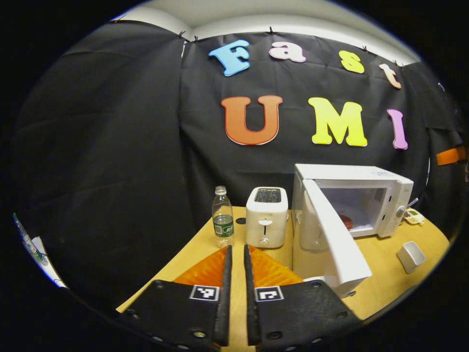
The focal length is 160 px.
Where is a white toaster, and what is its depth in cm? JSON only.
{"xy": [266, 216], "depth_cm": 39.3}
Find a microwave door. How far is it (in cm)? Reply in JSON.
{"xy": [335, 239], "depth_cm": 11.9}
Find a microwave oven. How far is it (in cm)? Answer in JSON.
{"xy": [372, 200], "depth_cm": 39.9}
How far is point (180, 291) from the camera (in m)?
0.05
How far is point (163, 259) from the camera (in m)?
0.67
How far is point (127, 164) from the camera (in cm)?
51.2
